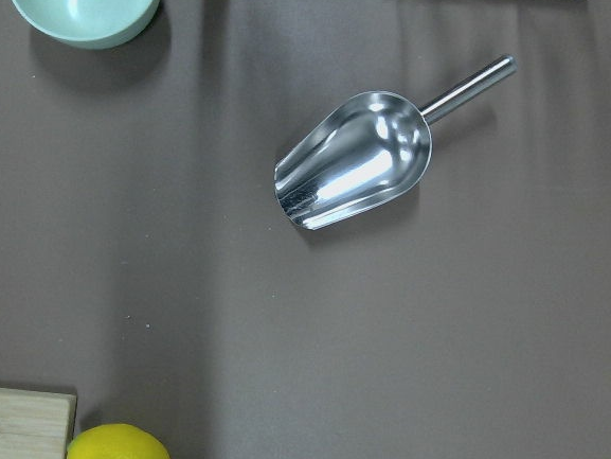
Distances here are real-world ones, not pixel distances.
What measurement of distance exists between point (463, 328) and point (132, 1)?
1.451 feet

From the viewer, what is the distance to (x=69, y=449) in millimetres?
396

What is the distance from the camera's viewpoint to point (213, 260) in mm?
457

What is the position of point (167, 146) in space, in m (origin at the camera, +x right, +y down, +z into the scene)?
(-0.131, -0.079, 0.467)

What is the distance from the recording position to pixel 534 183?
0.479 meters

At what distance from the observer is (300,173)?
1.470 feet

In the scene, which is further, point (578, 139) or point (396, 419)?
point (578, 139)

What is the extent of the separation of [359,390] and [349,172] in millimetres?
201

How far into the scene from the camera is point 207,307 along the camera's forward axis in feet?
1.482

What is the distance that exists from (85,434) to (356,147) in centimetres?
33.8

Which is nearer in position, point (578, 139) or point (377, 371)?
point (377, 371)

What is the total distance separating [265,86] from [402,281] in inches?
9.04

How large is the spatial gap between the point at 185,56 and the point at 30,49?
0.492 ft

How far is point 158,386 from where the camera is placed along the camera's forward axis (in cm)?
44.2

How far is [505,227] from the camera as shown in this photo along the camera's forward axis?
0.473m

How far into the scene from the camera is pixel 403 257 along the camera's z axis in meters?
0.465

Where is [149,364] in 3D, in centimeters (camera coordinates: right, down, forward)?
(-14.2, 12.3, 44.4)

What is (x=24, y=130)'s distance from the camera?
18.20 inches

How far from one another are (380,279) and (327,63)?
217 mm

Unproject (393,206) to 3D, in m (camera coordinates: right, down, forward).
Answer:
(0.084, -0.022, 0.470)
